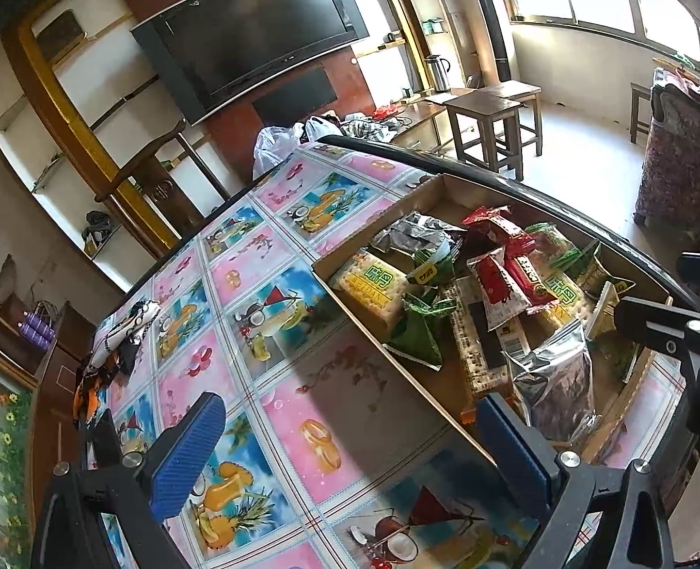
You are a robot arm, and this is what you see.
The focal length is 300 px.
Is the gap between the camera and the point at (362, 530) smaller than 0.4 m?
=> yep
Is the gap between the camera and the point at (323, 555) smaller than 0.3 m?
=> yep
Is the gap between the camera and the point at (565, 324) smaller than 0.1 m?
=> nope
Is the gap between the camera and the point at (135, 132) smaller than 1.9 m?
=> yep
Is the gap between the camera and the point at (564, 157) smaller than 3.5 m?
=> yep
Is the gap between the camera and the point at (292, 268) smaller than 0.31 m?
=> nope
